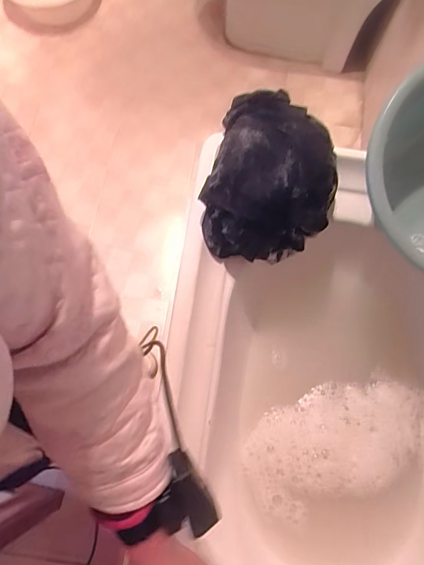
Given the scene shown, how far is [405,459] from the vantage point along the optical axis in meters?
0.519

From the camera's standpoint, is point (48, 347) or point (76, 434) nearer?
point (48, 347)

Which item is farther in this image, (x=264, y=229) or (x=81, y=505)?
(x=81, y=505)

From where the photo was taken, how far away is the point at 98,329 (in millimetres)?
267

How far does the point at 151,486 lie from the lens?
0.316 m

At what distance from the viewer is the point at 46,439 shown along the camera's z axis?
30.5cm

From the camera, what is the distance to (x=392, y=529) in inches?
18.76

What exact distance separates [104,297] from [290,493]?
392 mm

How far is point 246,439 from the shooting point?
526mm

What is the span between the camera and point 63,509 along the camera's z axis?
3.906ft

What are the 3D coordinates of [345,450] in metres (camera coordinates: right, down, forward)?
(0.173, 0.219, 0.522)

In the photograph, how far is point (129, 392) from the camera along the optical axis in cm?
30.1

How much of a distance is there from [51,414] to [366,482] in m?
0.420

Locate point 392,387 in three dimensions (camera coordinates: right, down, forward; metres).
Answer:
(0.247, 0.144, 0.550)

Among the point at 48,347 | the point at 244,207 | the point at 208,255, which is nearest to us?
the point at 48,347

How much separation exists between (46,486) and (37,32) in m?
1.772

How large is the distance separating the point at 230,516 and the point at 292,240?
1.153 feet

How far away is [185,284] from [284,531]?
336 mm

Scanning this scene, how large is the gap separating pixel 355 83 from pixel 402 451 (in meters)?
1.356

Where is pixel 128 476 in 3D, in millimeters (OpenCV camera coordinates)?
(-64, 149, 308)

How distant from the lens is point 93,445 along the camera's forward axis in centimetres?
29.0

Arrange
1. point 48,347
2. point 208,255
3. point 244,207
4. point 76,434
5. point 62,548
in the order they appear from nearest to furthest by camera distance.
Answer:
point 48,347
point 76,434
point 244,207
point 208,255
point 62,548
